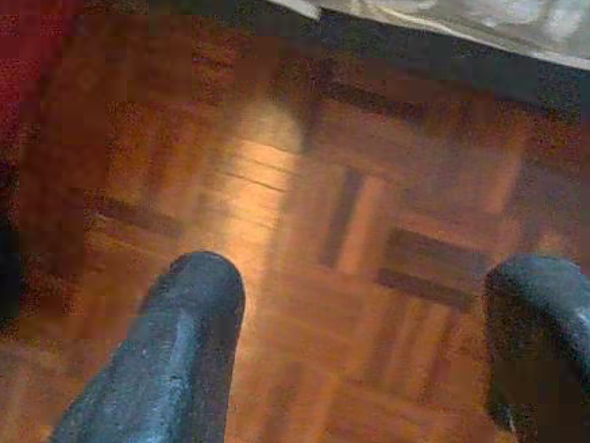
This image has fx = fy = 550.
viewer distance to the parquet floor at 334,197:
68.0 cm.
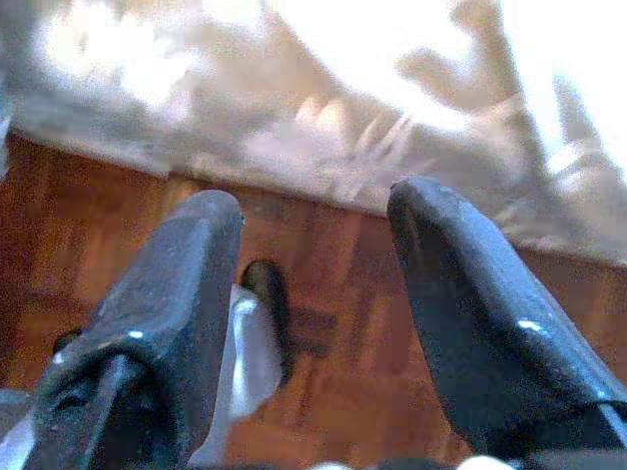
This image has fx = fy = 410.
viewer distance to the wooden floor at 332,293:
69.9 cm.
